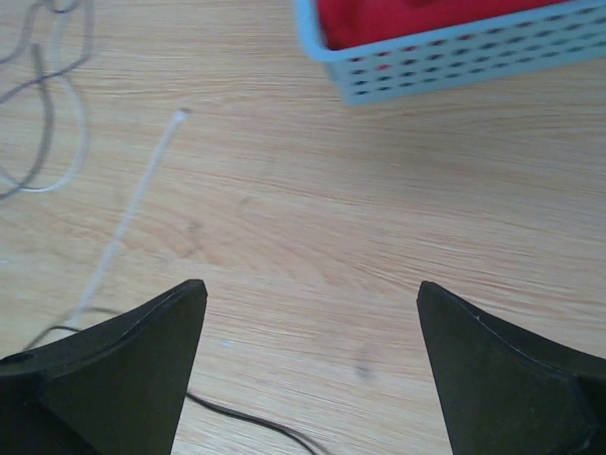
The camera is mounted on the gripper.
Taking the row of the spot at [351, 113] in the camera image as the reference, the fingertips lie below it.
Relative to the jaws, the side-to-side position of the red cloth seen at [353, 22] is 0.02 meters right.
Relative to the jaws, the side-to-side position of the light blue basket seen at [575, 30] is 0.15 meters right.
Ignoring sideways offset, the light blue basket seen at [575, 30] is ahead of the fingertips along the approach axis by 0.15 meters.
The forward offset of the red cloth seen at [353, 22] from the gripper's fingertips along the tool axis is 0.16 meters.
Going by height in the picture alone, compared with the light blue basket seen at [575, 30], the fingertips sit lower.
